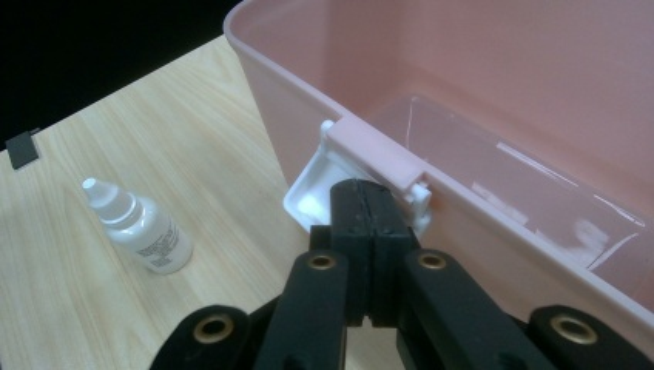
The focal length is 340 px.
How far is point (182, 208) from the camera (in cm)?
25.3
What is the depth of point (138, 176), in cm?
27.5
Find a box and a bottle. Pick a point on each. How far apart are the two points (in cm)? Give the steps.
Box: pixel (480, 97), depth ≈ 26.3 cm
Bottle: pixel (142, 228), depth ≈ 18.7 cm
Difference across the image ≈ 24.3 cm
Depth difference = 26.3 - 18.7 = 7.6 cm
Total distance = √(difference across the image² + depth difference²) = √(24.3² + 7.6²) = 25.5 cm
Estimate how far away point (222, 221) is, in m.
0.243
